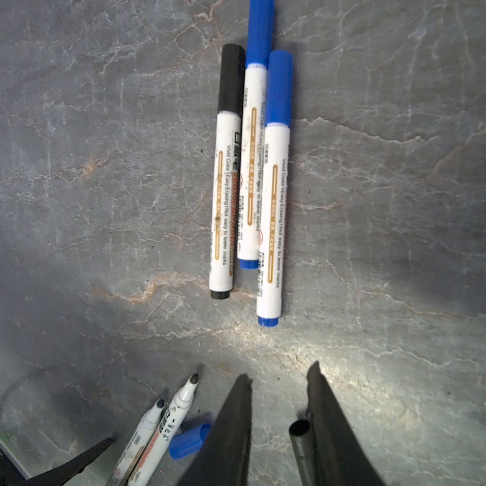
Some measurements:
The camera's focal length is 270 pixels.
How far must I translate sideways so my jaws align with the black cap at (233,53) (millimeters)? Left 24 millimeters
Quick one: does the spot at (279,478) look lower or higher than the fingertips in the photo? Lower
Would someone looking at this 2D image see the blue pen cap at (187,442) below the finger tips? Yes
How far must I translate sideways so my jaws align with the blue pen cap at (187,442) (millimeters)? Left 62 millimeters
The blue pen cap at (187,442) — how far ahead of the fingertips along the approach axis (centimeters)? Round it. About 5 centimeters
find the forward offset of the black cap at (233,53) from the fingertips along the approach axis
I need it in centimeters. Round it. About 12 centimeters
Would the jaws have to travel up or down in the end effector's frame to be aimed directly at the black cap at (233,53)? Up
